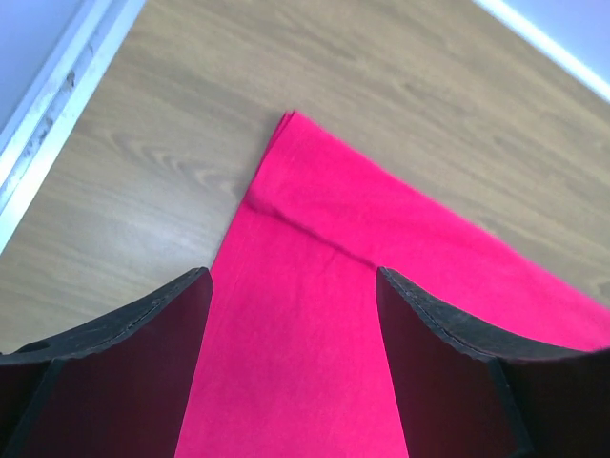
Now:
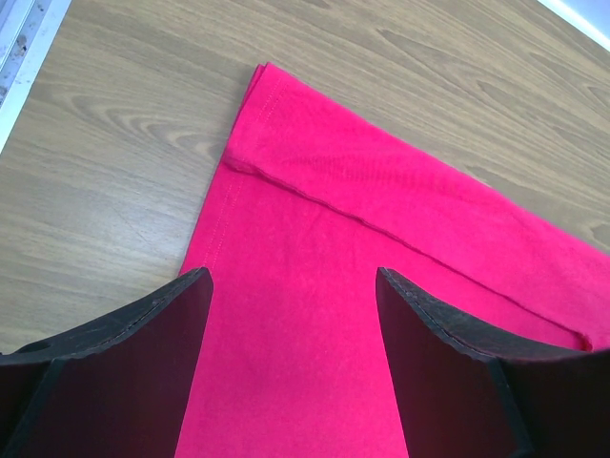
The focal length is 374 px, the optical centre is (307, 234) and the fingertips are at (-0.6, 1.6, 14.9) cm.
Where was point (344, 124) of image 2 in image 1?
[362, 172]
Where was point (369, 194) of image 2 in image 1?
[382, 239]
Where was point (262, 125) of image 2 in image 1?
[285, 169]
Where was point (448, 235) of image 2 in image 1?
[456, 285]
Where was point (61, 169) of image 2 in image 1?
[95, 200]
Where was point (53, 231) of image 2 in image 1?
[82, 257]
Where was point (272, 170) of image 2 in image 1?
[290, 212]
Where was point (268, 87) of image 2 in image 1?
[293, 133]
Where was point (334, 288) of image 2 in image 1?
[341, 329]
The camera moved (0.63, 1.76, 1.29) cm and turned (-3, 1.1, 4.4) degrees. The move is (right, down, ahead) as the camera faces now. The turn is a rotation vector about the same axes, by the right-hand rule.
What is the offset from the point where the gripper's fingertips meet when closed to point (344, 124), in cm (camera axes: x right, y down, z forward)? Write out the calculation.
In image 1: (362, 172)
Lens distortion: small
Without the rotation = (362, 172) rotated by (3, -1.1, -4.4) degrees = (350, 148)
Parallax in y = 148 - 124 = 24 px
Pixels from centre = 148 - 234 = -86 px
Depth = (focal length * move down - pixels from centre * move ahead) / parallax = (374 * 1.76 - (-86) * 1.29) / 24 = (658.24 - (-110.94)) / 24 = 769.18 / 24 = 32.0 cm
Right of the camera = (x - centre x) * depth / focal length = (344 - 307) * 32.0 / 374 = 3.2 cm
Down from the camera = (y - centre y) * depth / focal length = (124 - 234) * 32.0 / 374 = -9.4 cm
From the fingertips = (right, down, depth) - fingertips = (3.2, -9.4, 32.0) - (-0.6, 1.6, 14.9) = (3.8, -11.0, 17.1) cm
Between the fingers? no
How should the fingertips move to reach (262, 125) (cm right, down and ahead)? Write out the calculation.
In image 1: (285, 169)
Lens distortion: small
Without the rotation = (285, 169) rotated by (3, -1.1, -4.4) degrees = (272, 151)
Parallax in y = 151 - 125 = 26 px
Pixels from centre = 151 - 234 = -83 px
Depth = (focal length * move down - pixels from centre * move ahead) / parallax = (374 * 1.76 - (-83) * 1.29) / 26 = (658.24 - (-107.07)) / 26 = 765.31 / 26 = 29.4 cm
Right of the camera = (x - centre x) * depth / focal length = (262 - 307) * 29.4 / 374 = -3.5 cm
Down from the camera = (y - centre y) * depth / focal length = (125 - 234) * 29.4 / 374 = -8.6 cm
From the fingertips = (right, down, depth) - fingertips = (-3.5, -8.6, 29.4) - (-0.6, 1.6, 14.9) = (-2.9, -10.2, 14.5) cm
Between the fingers? no
